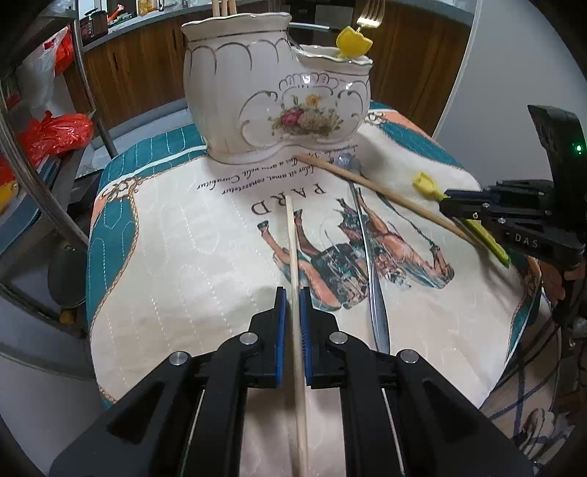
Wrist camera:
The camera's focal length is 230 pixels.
the spot at pixel <357, 173> z-depth: 19.7 cm
less depth (the spot at pixel <217, 178> vs the spot at pixel <259, 421>): the spot at pixel <259, 421>
further back: the spot at pixel <195, 165> or the spot at pixel <287, 272>: the spot at pixel <195, 165>
spatial distance the spot at pixel <427, 249> to the spot at pixel <425, 253>: 0.4 cm
depth to the spot at pixel <425, 253>: 15.1 cm
